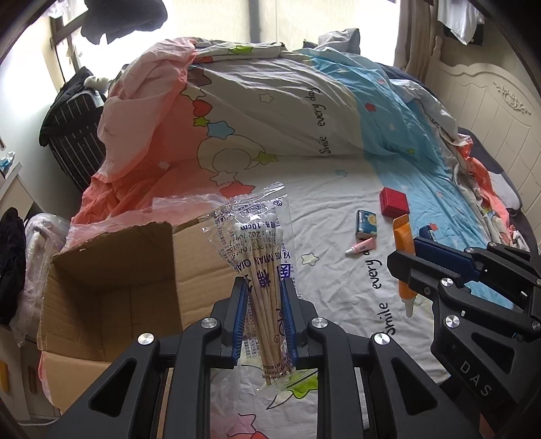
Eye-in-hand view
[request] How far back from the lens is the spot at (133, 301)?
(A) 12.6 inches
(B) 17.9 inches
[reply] A
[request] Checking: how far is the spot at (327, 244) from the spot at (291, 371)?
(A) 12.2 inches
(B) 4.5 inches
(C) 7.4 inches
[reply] A
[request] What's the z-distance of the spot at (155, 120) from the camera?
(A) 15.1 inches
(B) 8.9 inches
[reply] A
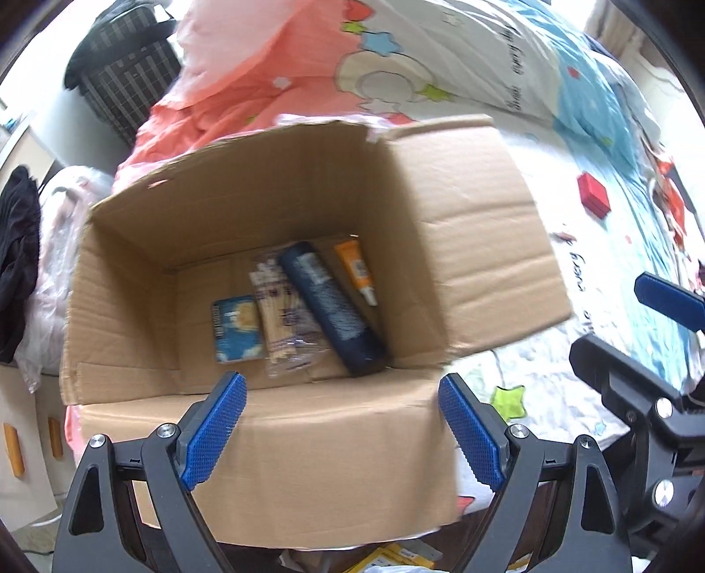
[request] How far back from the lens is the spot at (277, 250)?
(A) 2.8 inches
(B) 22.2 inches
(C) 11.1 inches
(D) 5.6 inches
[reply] C
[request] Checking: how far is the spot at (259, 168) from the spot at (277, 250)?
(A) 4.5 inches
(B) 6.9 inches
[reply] A
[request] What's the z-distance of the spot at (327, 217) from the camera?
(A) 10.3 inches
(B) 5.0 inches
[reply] A
